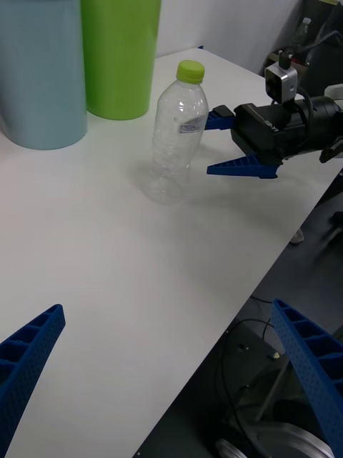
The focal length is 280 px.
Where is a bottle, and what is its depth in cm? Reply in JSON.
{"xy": [175, 137], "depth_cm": 35.6}
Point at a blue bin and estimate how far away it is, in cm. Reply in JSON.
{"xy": [39, 72], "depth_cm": 39.7}
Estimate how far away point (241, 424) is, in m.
0.56
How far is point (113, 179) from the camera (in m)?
0.48
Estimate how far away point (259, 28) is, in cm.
116.2
